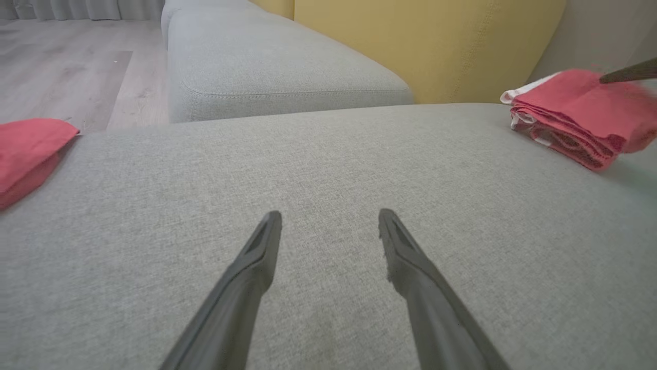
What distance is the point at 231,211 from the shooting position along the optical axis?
0.162m

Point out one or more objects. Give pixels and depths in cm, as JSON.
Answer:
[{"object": "yellow backrest", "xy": [425, 46], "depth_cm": 64.0}]

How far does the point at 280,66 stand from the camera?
1.733 feet

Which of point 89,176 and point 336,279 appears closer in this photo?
point 336,279

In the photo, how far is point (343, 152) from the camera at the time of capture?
0.774 ft

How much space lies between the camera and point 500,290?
14.3 centimetres

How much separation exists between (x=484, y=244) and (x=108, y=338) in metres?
0.211

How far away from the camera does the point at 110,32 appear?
2047 mm

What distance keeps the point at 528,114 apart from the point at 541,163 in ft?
0.325

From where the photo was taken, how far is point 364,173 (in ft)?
0.696

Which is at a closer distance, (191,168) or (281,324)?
(281,324)

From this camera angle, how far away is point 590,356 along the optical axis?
4.79 inches

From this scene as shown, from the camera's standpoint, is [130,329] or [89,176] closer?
[130,329]

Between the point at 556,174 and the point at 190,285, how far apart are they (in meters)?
0.355

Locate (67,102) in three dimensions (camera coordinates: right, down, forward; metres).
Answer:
(-1.127, -0.407, 1.024)

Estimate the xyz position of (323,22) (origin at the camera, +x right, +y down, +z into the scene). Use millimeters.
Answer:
(-20, -750, 1070)

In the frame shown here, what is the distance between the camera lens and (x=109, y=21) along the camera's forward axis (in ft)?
7.771

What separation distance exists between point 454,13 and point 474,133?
428 mm
